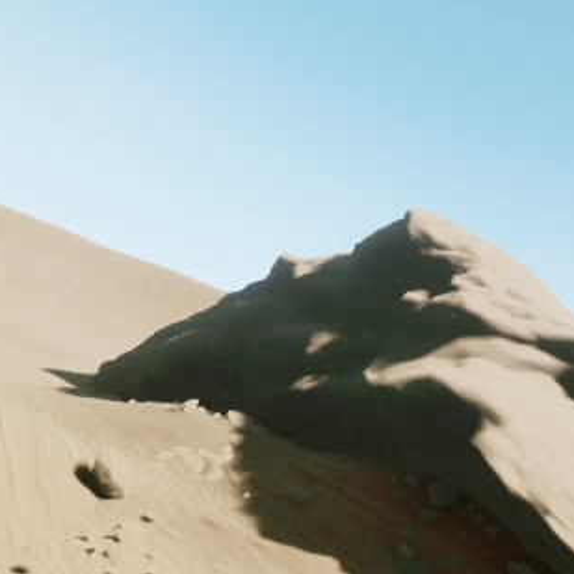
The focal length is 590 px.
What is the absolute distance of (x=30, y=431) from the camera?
73.7 ft

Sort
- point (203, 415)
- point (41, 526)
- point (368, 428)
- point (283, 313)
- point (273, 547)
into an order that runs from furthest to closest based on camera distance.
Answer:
point (283, 313) → point (203, 415) → point (368, 428) → point (273, 547) → point (41, 526)

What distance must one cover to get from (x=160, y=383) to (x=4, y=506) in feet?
74.6

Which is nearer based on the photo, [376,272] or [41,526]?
[41,526]

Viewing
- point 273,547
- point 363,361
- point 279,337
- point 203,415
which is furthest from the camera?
point 279,337

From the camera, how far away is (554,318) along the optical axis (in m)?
35.0

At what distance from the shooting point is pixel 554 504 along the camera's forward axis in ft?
66.3

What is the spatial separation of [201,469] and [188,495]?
2656 mm

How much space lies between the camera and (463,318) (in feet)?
112

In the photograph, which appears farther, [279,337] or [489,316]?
[279,337]

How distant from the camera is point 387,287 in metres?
42.2

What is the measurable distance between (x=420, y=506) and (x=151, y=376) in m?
22.4

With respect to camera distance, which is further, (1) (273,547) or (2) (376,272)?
(2) (376,272)

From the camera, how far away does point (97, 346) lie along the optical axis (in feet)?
267

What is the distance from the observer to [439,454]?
26.0 m

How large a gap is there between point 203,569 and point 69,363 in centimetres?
3888

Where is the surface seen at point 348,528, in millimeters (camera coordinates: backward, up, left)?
(-22552, -8740, -2474)

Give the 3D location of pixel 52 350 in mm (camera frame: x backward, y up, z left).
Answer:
(-60304, -5502, 21031)

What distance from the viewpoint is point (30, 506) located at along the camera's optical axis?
19.1 metres

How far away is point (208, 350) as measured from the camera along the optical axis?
42123mm

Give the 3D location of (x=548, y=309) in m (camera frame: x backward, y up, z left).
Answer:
(-37.11, -1.44, -17.37)

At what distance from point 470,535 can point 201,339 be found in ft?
80.7

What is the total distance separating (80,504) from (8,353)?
29.9m
